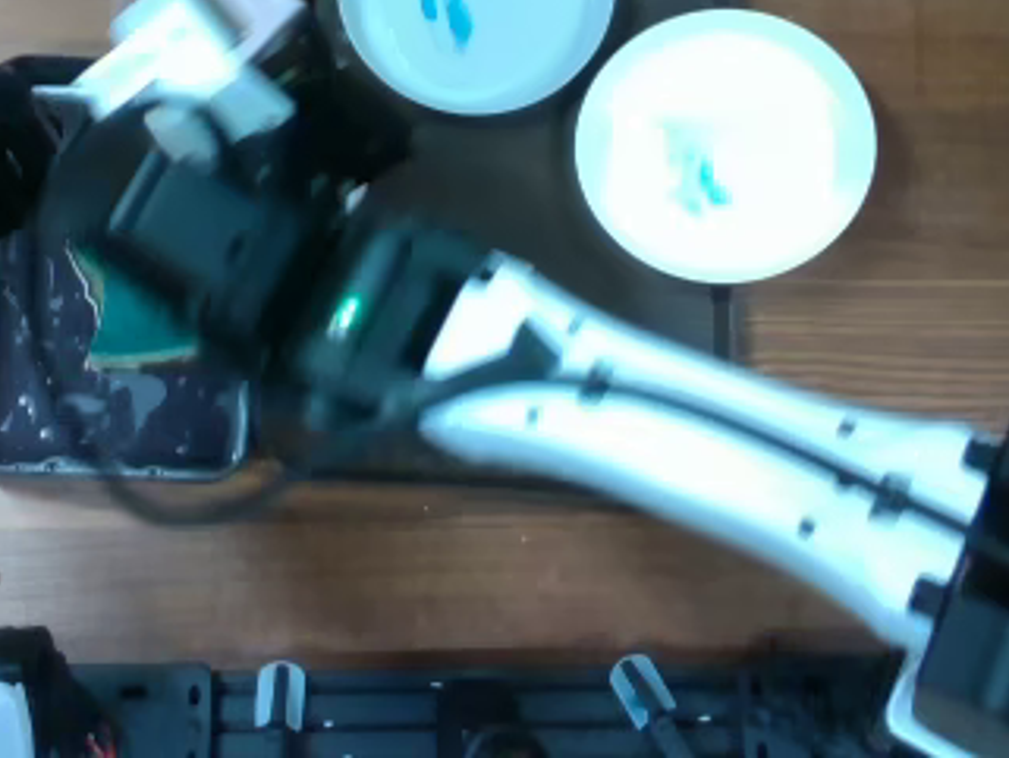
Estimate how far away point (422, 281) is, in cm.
50.5
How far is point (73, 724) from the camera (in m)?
0.726
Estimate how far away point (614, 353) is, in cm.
47.5
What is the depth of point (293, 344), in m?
0.514
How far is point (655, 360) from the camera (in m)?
0.471
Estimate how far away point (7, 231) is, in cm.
63.2
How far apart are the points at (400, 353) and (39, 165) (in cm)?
23.3
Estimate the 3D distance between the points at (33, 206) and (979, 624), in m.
0.421
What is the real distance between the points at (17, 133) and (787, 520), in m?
0.379
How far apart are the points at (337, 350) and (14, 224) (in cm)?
20.1
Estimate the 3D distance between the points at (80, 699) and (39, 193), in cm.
27.9
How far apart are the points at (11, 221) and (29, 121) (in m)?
0.047
